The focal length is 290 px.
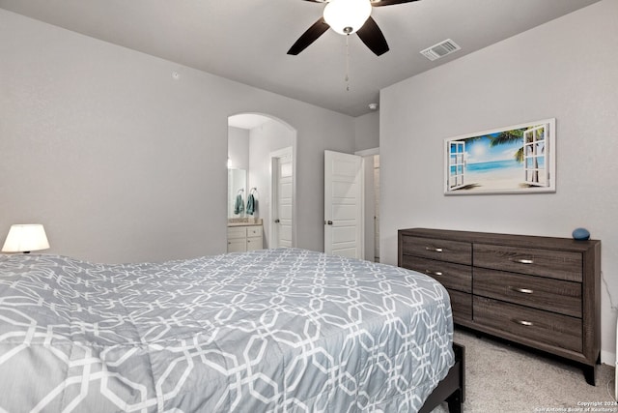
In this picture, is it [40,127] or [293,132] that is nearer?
[40,127]

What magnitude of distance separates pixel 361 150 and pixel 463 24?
252cm

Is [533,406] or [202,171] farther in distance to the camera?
[202,171]

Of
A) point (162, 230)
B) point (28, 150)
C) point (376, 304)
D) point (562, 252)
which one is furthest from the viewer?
point (162, 230)

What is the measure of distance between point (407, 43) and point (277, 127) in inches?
114

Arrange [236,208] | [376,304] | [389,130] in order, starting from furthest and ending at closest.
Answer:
1. [236,208]
2. [389,130]
3. [376,304]

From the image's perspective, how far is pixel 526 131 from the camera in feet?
8.44

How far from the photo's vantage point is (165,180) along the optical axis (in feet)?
10.2

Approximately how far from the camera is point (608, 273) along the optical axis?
218cm

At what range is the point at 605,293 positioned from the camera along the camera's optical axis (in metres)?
2.18

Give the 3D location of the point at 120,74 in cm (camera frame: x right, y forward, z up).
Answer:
(-185, 286, 129)

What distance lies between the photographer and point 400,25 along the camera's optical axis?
2.49 m

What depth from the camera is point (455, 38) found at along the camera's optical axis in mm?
2693

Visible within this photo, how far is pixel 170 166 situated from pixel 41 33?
147 cm

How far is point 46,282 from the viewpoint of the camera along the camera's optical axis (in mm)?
1049

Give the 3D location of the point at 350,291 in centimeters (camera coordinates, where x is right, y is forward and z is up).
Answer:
(18, 131, -38)

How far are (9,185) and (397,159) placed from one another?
12.4 ft

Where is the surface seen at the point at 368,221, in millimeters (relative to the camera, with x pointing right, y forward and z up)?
(1089, 5348, -283)

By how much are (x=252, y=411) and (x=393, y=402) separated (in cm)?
63

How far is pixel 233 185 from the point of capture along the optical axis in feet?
19.0

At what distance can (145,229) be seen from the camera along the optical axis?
297 centimetres

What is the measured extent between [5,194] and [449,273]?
3.75 metres

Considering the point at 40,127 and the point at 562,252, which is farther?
the point at 40,127
